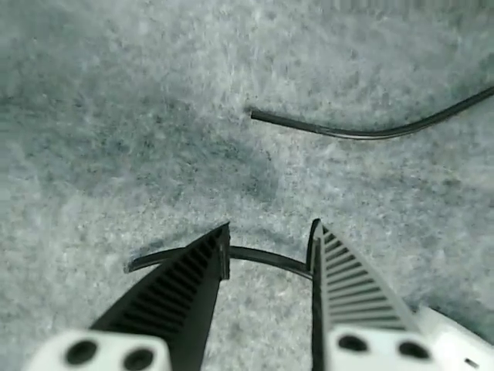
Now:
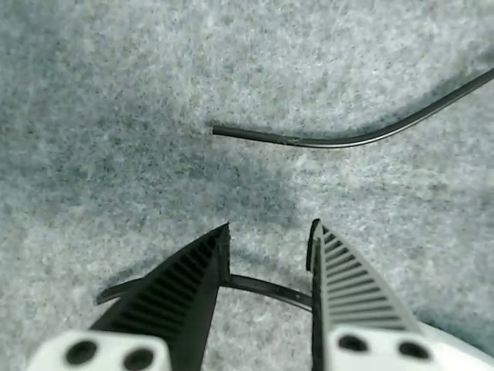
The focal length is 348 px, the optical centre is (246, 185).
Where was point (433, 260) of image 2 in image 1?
[443, 250]
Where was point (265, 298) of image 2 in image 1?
[286, 275]
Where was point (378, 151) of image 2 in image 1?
[400, 146]
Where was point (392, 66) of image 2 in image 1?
[418, 71]
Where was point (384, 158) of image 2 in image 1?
[405, 153]
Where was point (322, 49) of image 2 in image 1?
[356, 50]
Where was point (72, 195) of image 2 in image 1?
[113, 167]
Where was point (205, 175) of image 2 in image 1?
[239, 158]
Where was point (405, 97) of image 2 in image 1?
[428, 98]
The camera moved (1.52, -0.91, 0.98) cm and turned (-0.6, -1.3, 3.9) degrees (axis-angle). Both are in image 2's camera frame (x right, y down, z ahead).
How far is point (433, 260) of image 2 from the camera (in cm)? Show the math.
Same point in image 1: (443, 250)
Lens distortion: small
Corrected for the turn = (443, 250) rotated by (0.6, 1.3, -3.9) degrees = (457, 233)
Shift in y = 233 - 260 = -27 px
Pixels from centre = 233 - 185 = 48 px
Depth = (focal length * move down - pixels from centre * move ahead) / shift = (348 * (-0.91) - 48 * 0.98) / (-27) = (-316.68 - 47.04) / (-27) = -363.72 / (-27) = 13.5 cm
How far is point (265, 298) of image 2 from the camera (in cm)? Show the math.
Same point in image 1: (286, 275)
Lens distortion: small
Corrected for the turn = (286, 275) rotated by (0.6, 1.3, -3.9) degrees = (300, 268)
Shift in x = 300 - 265 = 35 px
Pixels from centre = 300 - 246 = 54 px
Depth = (focal length * move right - pixels from centre * move ahead) / shift = (348 * 1.52 - 54 * 0.98) / 35 = (528.96 - 52.92) / 35 = 476.04 / 35 = 13.6 cm
